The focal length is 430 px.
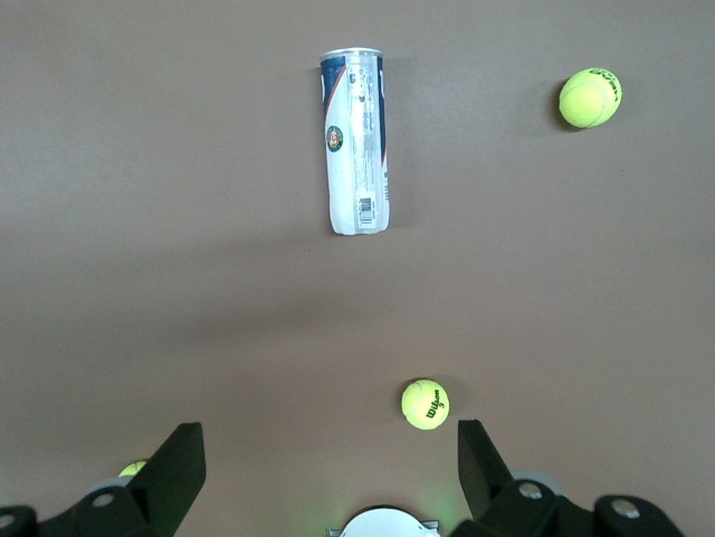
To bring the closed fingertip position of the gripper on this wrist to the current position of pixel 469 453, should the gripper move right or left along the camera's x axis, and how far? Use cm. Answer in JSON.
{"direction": "right", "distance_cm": 4.5}

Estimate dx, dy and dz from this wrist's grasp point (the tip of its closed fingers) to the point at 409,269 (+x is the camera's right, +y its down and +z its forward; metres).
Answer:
(0.079, -0.061, 0.441)

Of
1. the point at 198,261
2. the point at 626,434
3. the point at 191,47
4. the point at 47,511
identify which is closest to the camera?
the point at 191,47

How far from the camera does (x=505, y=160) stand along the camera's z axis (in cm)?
56.5

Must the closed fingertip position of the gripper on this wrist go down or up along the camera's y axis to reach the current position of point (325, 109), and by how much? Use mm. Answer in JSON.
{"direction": "up", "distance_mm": 250}

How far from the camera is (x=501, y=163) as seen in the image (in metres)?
0.566

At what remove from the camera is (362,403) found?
25.89 inches

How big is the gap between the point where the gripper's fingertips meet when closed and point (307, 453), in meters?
0.571

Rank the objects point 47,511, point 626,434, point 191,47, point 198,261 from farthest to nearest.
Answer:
point 47,511, point 626,434, point 198,261, point 191,47

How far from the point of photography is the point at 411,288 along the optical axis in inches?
24.06

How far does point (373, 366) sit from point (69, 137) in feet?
1.709

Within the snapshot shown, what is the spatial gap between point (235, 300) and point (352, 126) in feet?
0.972

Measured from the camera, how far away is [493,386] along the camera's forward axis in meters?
0.646

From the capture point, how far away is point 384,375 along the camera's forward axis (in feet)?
2.116

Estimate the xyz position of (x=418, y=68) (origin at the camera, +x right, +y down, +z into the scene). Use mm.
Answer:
(73, -253, 541)

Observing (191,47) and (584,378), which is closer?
(191,47)

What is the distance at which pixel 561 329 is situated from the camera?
2.038 feet

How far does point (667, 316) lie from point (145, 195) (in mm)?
751

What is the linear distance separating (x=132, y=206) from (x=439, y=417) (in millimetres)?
514

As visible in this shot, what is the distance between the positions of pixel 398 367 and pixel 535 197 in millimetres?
307

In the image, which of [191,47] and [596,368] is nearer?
[191,47]

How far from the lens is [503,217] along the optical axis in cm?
58.4

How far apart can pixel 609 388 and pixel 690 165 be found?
331 mm

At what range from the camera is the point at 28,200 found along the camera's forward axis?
589mm

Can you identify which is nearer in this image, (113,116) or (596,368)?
(113,116)

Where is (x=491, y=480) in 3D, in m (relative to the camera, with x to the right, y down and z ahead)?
(0.035, 0.056, 0.114)

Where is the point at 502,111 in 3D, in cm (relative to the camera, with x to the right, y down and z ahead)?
(18.1, -20.3, 55.0)
